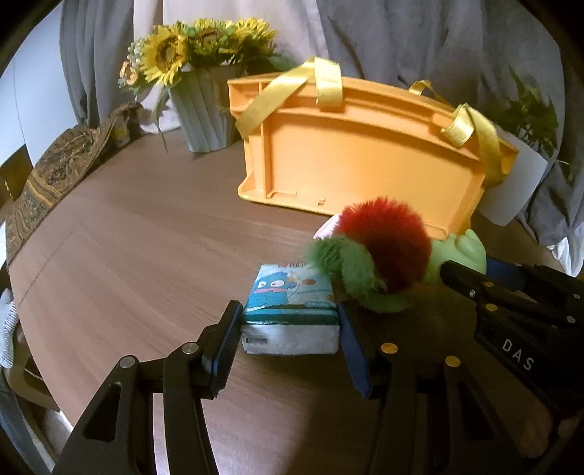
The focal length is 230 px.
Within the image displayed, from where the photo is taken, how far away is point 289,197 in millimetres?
241

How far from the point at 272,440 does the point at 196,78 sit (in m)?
0.43

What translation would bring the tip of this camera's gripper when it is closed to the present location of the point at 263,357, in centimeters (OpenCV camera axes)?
(-1.8, 4.2, 1.3)

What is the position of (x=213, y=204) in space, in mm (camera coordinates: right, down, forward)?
(-93, -53, 261)

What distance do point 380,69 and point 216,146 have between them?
0.35m

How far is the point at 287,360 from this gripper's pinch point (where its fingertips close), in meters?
0.04

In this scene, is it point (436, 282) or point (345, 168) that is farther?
point (345, 168)

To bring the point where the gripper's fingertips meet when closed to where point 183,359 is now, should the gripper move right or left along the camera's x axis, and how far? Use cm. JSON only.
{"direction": "left", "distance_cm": 3.8}

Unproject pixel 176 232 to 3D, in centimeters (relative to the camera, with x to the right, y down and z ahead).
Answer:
(-12.6, -1.8, 22.8)

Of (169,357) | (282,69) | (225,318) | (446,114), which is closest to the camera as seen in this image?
(169,357)

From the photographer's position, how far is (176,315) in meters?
0.16

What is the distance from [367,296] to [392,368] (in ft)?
0.24

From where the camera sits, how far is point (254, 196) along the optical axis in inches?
9.55

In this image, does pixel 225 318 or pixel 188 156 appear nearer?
pixel 225 318

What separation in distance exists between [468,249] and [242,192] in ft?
0.75

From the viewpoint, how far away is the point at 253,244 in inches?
8.54

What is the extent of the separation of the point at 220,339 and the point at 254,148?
0.613 ft

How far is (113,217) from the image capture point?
24.9cm

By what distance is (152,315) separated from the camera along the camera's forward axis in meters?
0.16

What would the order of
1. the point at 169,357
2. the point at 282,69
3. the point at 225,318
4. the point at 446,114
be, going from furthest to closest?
1. the point at 282,69
2. the point at 446,114
3. the point at 225,318
4. the point at 169,357

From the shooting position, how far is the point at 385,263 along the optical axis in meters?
0.13

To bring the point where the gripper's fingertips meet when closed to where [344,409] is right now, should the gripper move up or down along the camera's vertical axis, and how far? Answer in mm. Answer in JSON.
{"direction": "down", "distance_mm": 71}

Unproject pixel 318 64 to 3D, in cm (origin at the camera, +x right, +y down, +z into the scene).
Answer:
(2.2, -14.3, 13.0)

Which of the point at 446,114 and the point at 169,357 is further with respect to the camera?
the point at 446,114

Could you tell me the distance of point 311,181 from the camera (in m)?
0.23

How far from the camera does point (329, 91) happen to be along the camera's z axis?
0.14 metres

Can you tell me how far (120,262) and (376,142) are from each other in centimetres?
28.6
